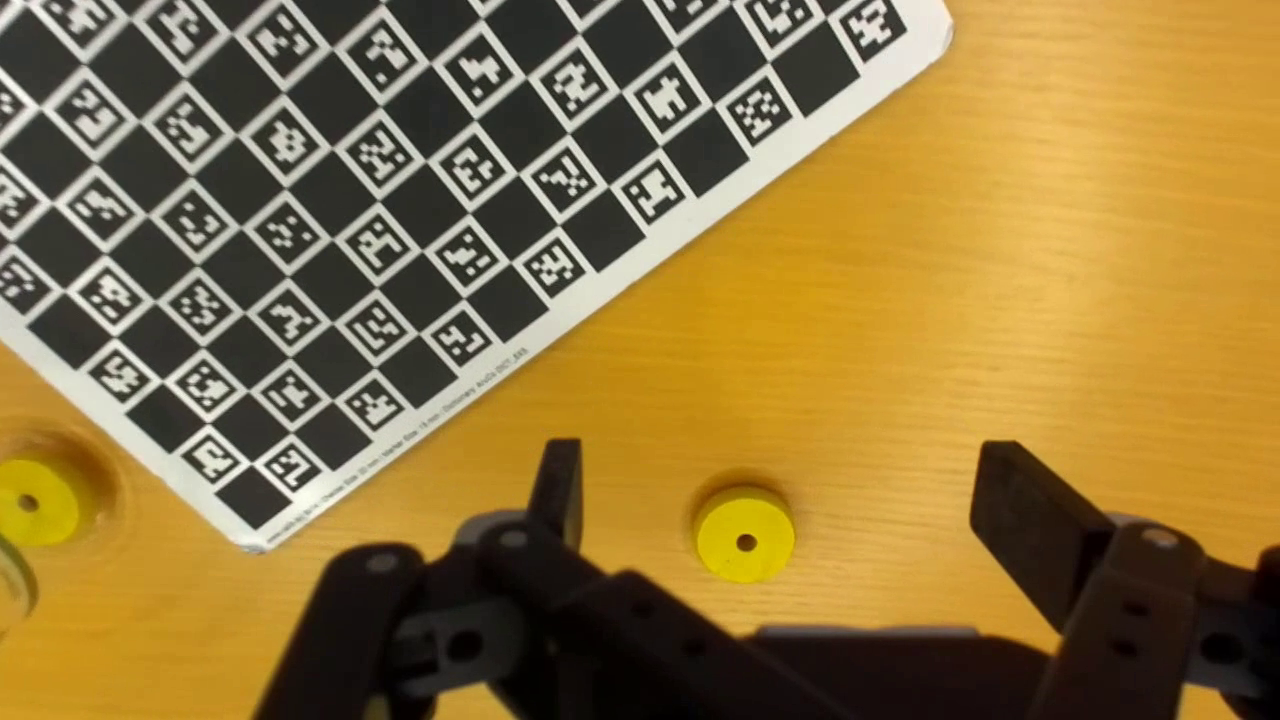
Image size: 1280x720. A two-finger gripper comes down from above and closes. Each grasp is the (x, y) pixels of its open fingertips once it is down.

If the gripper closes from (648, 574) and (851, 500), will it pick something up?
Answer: Yes

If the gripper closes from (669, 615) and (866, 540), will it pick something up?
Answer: No

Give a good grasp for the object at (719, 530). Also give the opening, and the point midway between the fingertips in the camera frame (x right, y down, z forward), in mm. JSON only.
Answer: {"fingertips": [[666, 546], [821, 509]], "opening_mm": 59, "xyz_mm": [37, 61, 271]}

